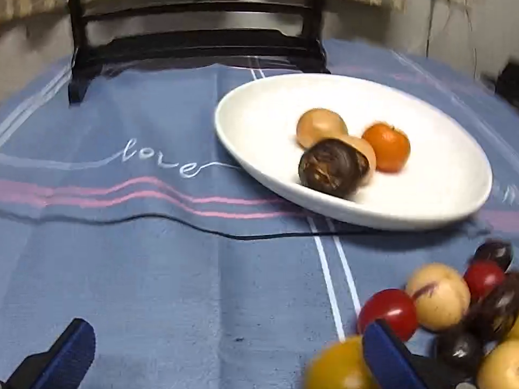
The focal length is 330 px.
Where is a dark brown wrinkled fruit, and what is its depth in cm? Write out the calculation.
Pixel: (332, 167)
Endpoints: (303, 153), (360, 181)
Apparent size = sqrt((360 - 303)**2 + (181 - 153)**2) = 64 px
True size ~ 4.3 cm
Depth = focal length * true size / apparent size = 330 * 4.3 / 64 = 22.2 cm
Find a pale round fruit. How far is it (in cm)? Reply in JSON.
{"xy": [440, 294], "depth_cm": 14.7}
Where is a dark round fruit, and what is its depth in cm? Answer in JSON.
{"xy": [494, 250], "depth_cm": 17.0}
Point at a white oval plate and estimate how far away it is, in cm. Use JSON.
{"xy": [446, 177], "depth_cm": 25.4}
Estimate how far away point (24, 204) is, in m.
0.216
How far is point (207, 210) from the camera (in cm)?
22.3
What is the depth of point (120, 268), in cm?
18.3
